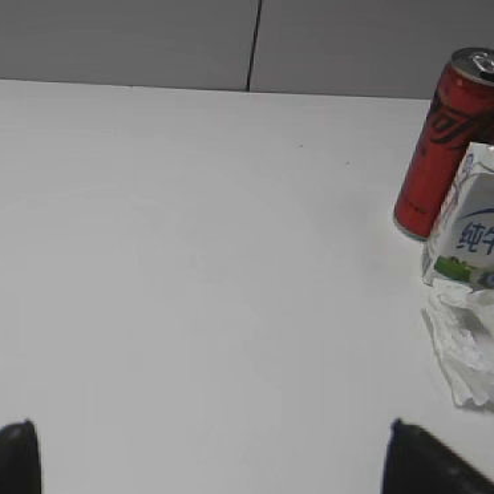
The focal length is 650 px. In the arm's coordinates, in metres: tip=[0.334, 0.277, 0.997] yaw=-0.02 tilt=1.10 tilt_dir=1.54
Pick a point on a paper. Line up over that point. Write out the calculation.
Paper: at (478, 385)
Spot straight below the gripper: below the image
Gap right in the image ≈ 0.186 m
Gap up in the image ≈ 0.186 m
Image right, in the arm's axes = (cos(yaw), sin(yaw)) = (cos(-0.02), sin(-0.02)) = (1.000, -0.020)
Image up, in the arm's axes = (-sin(yaw), cos(yaw)) = (0.020, 1.000)
Move = gap right × image right + gap up × image up = 0.186 × (1.000, -0.020) + 0.186 × (0.020, 1.000) = (0.190, 0.182) m
New position = tip + move = (0.334, 0.277) + (0.190, 0.182) = (0.524, 0.459) m
Distance to move = √(0.190² + 0.182²) = 0.263 m
Lined up before the move (within 0.02 m)? 0.263 ≥ 0.02, so no
